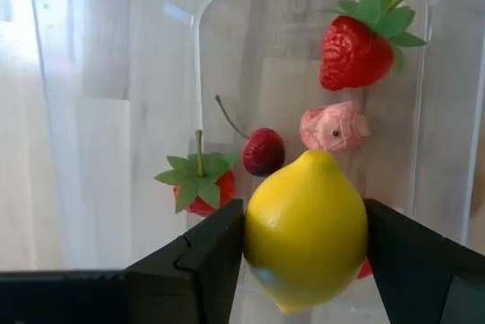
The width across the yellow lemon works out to 4.3 cm.
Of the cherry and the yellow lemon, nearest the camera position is the yellow lemon.
